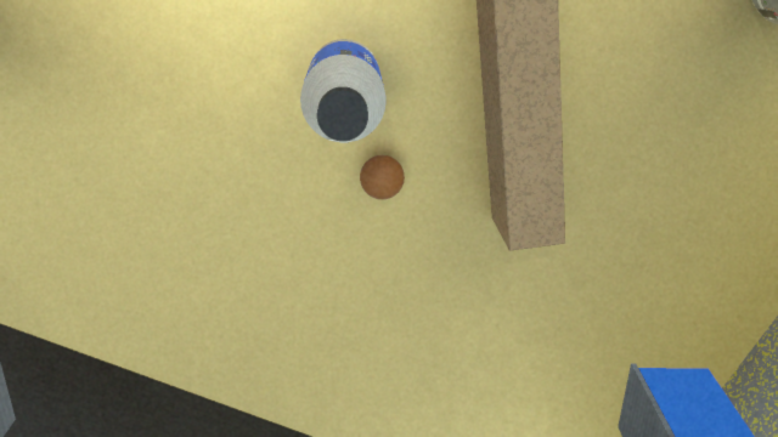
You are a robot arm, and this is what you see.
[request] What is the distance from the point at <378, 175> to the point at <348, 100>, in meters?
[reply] 0.138 m
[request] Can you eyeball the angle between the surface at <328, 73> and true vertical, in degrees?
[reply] 27°
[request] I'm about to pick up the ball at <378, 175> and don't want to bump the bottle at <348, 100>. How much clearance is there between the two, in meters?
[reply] 0.038 m
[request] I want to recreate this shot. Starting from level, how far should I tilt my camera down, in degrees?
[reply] 69°
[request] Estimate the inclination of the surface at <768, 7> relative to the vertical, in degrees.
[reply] 0°
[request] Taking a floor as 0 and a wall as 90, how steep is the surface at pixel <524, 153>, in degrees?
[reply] 0°
